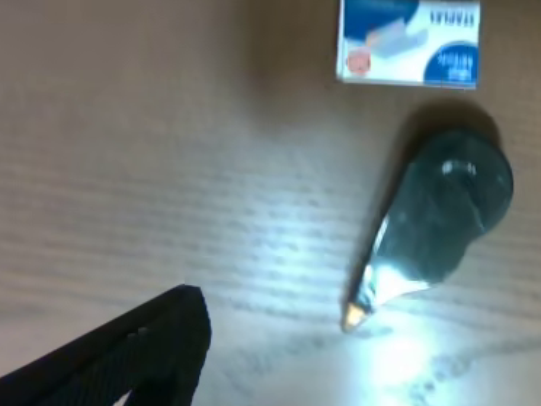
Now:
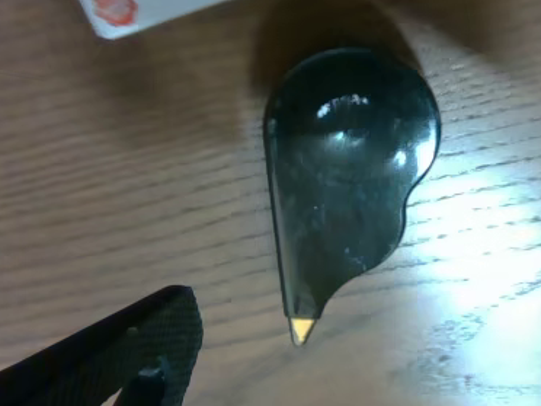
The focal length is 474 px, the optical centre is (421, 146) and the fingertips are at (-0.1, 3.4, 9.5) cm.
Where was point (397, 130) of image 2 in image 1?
[486, 197]
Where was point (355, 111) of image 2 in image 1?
[466, 175]
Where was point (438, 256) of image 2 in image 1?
[458, 300]
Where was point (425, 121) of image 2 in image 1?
[502, 199]
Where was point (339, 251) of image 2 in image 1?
[410, 267]
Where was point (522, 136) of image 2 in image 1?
out of view
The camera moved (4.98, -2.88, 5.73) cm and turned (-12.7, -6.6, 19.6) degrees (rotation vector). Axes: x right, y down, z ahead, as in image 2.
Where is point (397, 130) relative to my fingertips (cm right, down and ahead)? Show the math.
Match in image 1: (486, 197)
Lens distortion: small
With the camera's turn undone = (486, 197) rotated by (12.7, 6.6, -19.6) degrees = (538, 58)
Shift in x = 538 − 397 = 141 px
Pixels from centre = 538 − 421 = 117 px
Depth = (focal length × move right − pixels from centre × move ahead) ÷ shift = (474 × 4.98 − 117 × 5.73) ÷ 141 = (2360.52 − 670.41) ÷ 141 = 1690.11 ÷ 141 = 12.0 cm
Right of the camera = (x − centre x) × depth ÷ focal length = (397 − 421) × 12.0 ÷ 474 = -0.6 cm
Down from the camera = (y − centre y) × depth ÷ focal length = (130 − 146) × 12.0 ÷ 474 = -0.4 cm
Offset = (right, down, depth) − fingertips = (-0.6, -0.4, 12.0) − (-0.1, 3.4, 9.5) = (-0.5, -3.8, 2.5) cm
Would the fingertips close on that exact spot? no
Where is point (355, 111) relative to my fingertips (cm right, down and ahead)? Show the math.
Match in image 1: (466, 175)
Lens distortion: small
With the camera's turn undone = (466, 175) rotated by (12.7, 6.6, -19.6) degrees = (511, 44)
Shift in x = 511 − 355 = 156 px
Pixels from centre = 511 − 421 = 90 px
Depth = (focal length × move right − pixels from centre × move ahead) ÷ shift = (474 × 4.98 − 90 × 5.73) ÷ 156 = (2360.52 − 515.7) ÷ 156 = 1844.82 ÷ 156 = 11.8 cm
Right of the camera = (x − centre x) × depth ÷ focal length = (355 − 421) × 11.8 ÷ 474 = -1.6 cm
Down from the camera = (y − centre y) × depth ÷ focal length = (111 − 146) × 11.8 ÷ 474 = -0.9 cm
Offset = (right, down, depth) − fingertips = (-1.6, -0.9, 11.8) − (-0.1, 3.4, 9.5) = (-1.5, -4.3, 2.3) cm
Would the fingertips close on that exact spot? no
